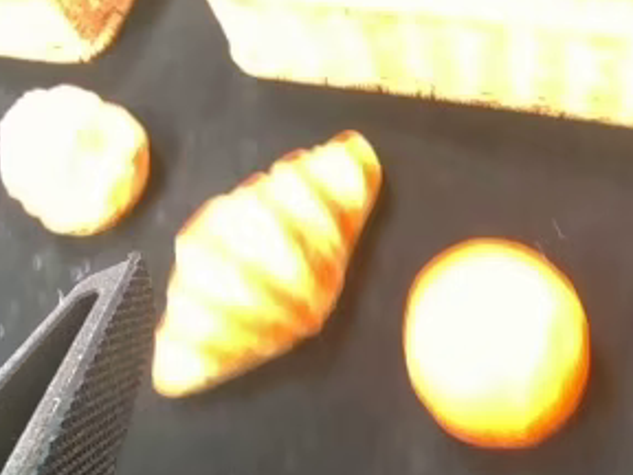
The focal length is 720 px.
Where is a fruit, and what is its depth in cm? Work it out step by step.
Location: (497, 322)
Opposite edges: (496, 240), (496, 447)
Size in the image = 447 - 240 = 207 px
True size ≈ 8.0 cm
Distance = focal length × true size / size in the image = 720 × 8.0 / 207 = 27.8 cm
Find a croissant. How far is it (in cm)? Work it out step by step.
Location: (267, 240)
Opposite edges: (221, 196), (302, 337)
Size in the image = √((302 - 221)² + (337 - 196)²) = 163 px
True size ≈ 7.8 cm
Distance = focal length × true size / size in the image = 720 × 7.8 / 163 = 34.5 cm
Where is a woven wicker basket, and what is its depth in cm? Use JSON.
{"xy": [38, 3], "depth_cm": 41.8}
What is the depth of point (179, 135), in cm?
41.8
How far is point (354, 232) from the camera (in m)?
0.35
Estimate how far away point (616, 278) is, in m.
0.32
